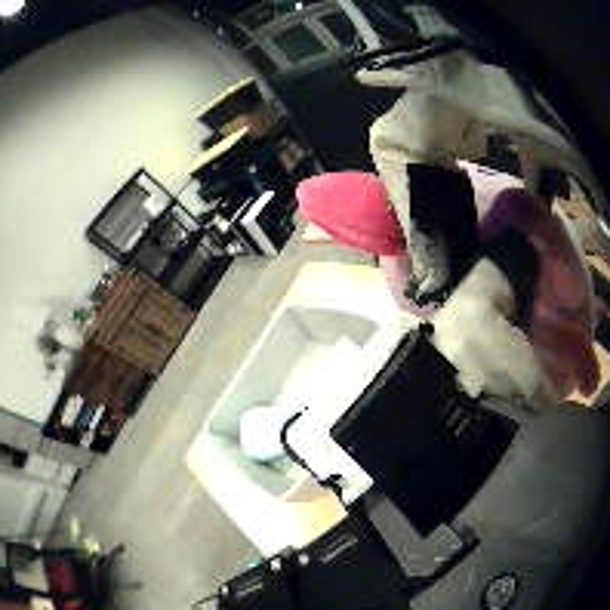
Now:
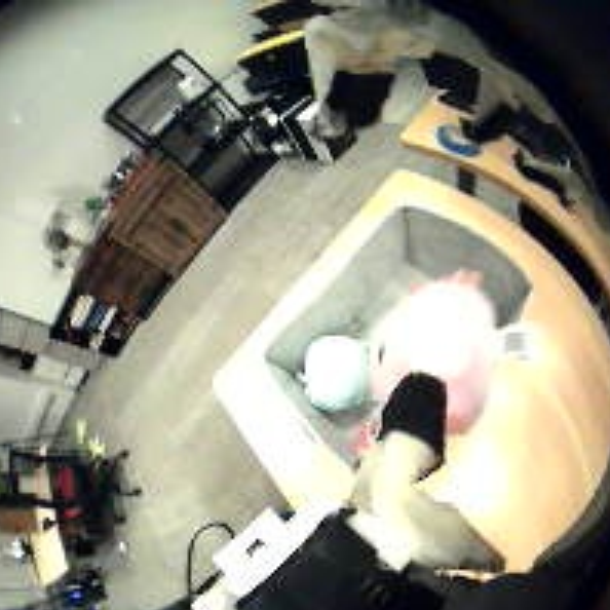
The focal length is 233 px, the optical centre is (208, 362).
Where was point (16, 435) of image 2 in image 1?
[10, 532]
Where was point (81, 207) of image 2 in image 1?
[69, 316]
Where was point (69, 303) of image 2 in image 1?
[60, 403]
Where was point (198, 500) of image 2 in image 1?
[197, 583]
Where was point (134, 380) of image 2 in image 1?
[124, 476]
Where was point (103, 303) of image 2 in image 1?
[91, 402]
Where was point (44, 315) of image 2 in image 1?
[36, 415]
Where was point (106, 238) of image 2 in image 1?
[92, 343]
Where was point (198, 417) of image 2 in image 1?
[189, 504]
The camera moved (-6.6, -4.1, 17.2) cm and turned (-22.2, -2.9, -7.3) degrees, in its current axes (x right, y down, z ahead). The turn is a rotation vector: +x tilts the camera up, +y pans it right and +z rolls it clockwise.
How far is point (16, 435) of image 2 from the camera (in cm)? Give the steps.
Match in image 1: (10, 532)
Lens distortion: too large to triangulate
Estimated depth ≈ 283.6 cm
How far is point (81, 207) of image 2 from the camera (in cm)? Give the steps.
Match in image 1: (69, 316)
Lens distortion: too large to triangulate
Estimated depth ≈ 167.9 cm
